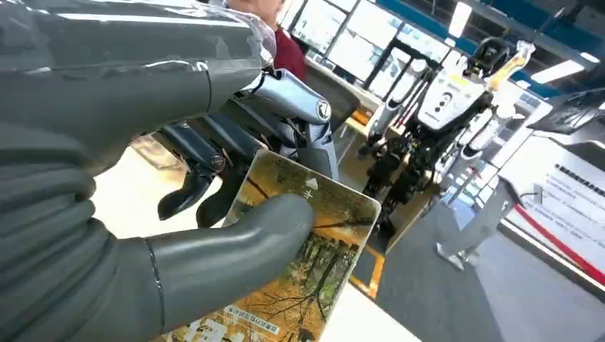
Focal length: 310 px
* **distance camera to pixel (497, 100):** 1.7 meters.
